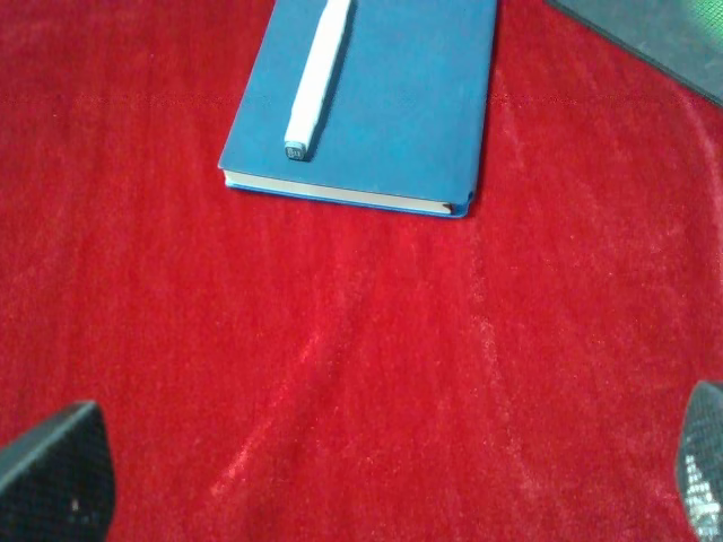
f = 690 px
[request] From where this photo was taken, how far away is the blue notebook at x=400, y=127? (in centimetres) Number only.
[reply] 44.0
